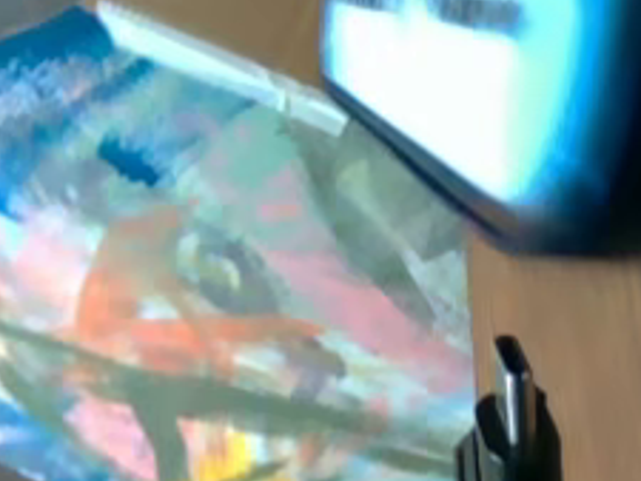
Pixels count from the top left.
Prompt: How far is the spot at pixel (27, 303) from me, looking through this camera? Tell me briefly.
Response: Roughly 44.7 inches.

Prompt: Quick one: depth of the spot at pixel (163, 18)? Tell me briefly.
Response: Approximately 33.9 inches.

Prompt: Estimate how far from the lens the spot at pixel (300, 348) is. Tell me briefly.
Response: About 44.6 inches from the camera.

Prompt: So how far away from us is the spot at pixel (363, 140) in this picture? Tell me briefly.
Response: The camera is 36.9 inches from the spot at pixel (363, 140).

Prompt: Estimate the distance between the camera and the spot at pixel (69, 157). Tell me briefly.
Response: Depth: 38.9 inches.

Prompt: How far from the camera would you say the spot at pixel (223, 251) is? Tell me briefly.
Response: 41.2 inches.

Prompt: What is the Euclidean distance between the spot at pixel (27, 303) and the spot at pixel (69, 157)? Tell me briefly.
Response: I get 9.0 inches.

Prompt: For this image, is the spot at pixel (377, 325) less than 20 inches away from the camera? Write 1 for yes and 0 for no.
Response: 0

